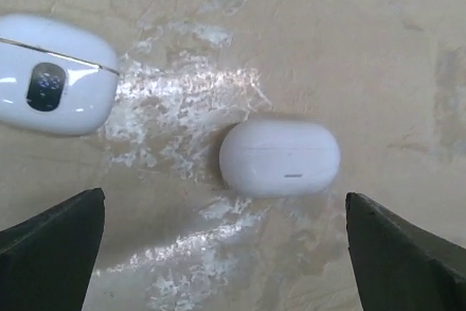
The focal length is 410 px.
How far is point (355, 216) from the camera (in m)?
0.131
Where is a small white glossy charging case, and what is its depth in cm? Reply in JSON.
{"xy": [45, 75], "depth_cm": 15.8}
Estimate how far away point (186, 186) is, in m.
0.207
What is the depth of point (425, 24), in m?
0.278
